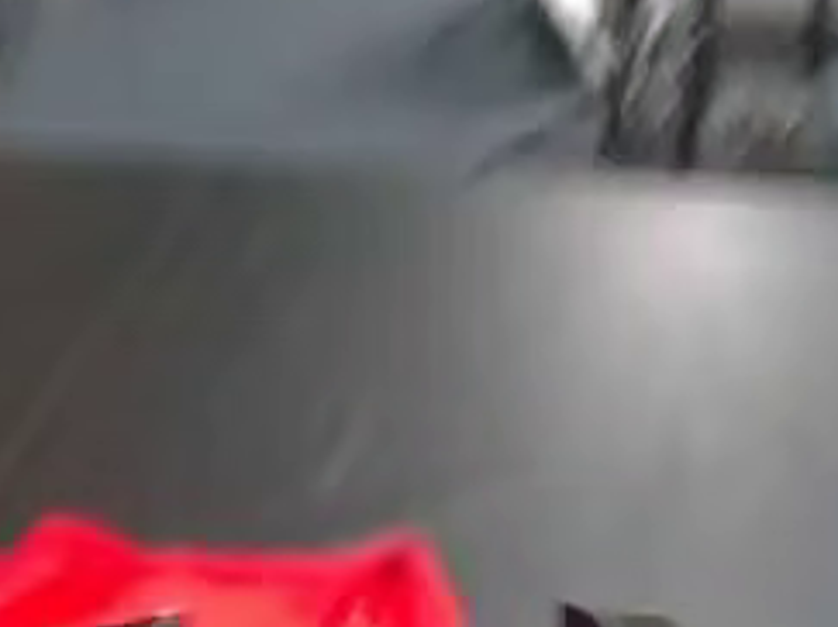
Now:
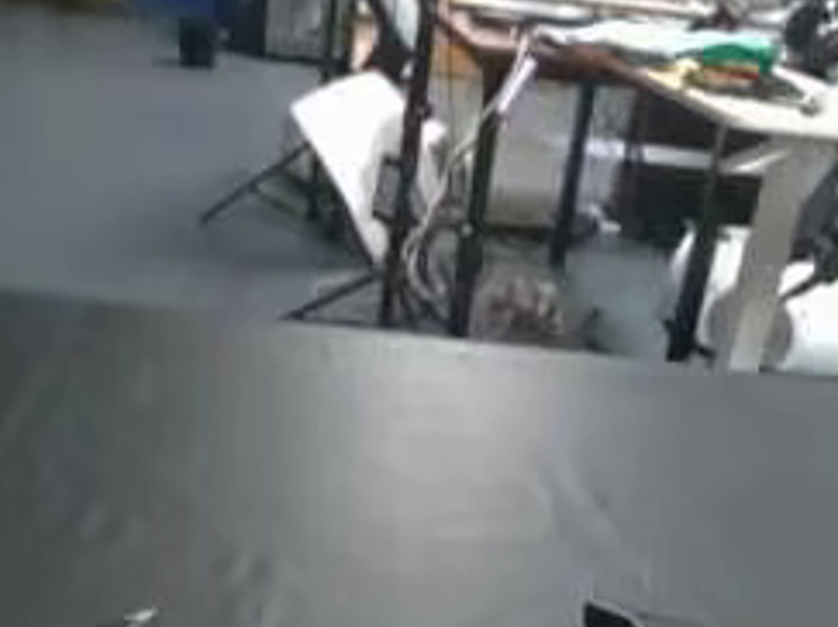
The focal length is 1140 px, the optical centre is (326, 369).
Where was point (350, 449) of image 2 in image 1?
[457, 298]
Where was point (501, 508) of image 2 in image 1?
[603, 355]
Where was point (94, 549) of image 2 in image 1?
[191, 400]
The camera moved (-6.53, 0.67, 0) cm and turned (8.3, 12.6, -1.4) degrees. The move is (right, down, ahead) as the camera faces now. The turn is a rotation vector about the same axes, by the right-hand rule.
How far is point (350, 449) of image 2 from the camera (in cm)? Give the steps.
In image 1: (457, 298)
Lens distortion: small
Corrected for the turn = (457, 298) rotated by (-8.3, -12.6, 1.4) degrees = (205, 464)
Disparity in x = 205 - 350 = -145 px
Pixels from centre = 205 - 326 = -121 px
Depth = (focal length · move right - pixels from centre · move ahead) / disparity = (1140 · (-6.53) - (-121) · 0) / (-145) = (-7444.2 - 0) / (-145) = -7444.2 / (-145) = 51.3 cm
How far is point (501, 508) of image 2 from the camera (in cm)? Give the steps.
In image 1: (603, 355)
Lens distortion: small
Corrected for the turn = (603, 355) rotated by (-8.3, -12.6, 1.4) degrees = (346, 523)
Disparity in x = 346 - 501 = -155 px
Pixels from centre = 346 - 326 = 20 px
Depth = (focal length · move right - pixels from centre · move ahead) / disparity = (1140 · (-6.53) - 20 · 0) / (-155) = (-7444.2 - 0) / (-155) = -7444.2 / (-155) = 48.0 cm
